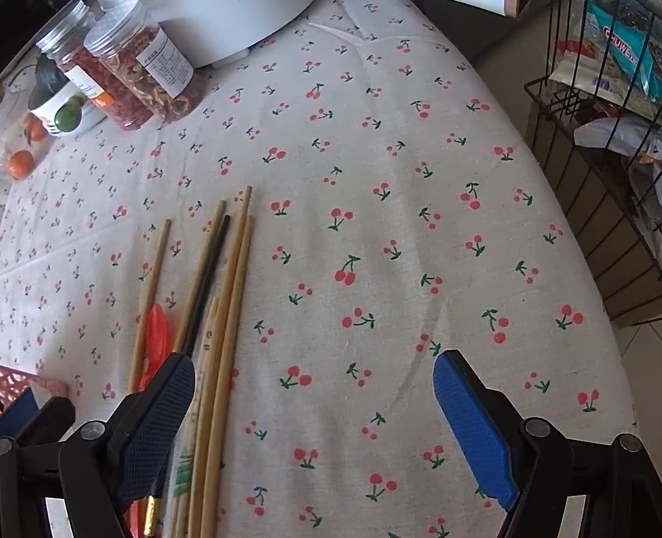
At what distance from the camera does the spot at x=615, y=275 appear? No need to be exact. Close to 317 millimetres.
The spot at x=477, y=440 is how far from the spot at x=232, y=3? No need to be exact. My estimate is 332 millimetres.
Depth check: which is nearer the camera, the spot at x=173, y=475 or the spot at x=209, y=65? The spot at x=173, y=475, it seems.
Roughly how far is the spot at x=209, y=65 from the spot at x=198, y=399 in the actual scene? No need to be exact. Roughly 315 millimetres.
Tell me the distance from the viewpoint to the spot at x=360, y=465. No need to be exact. It's 161 millimetres away.
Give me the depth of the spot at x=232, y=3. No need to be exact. Maybe 235 millimetres.
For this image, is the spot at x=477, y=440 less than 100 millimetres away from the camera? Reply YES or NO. YES
